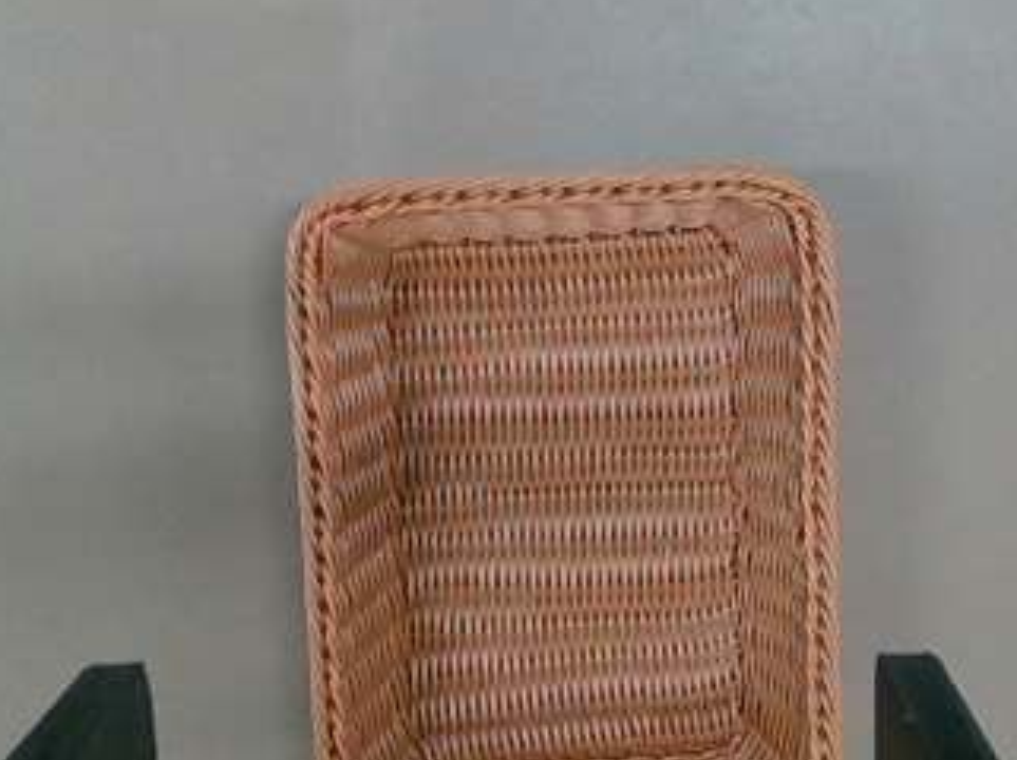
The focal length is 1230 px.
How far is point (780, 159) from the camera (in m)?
0.597
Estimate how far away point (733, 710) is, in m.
0.622
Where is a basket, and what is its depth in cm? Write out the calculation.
Location: (565, 378)
Endpoints: (306, 543), (832, 525)
Apparent size = √((832 - 306)² + (543 - 525)²) = 526 px
Real size ≈ 23.8 cm
Depth = focal length · real size / apparent size = 1230 · 23.8 / 526 = 55.7 cm
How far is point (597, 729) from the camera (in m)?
0.622
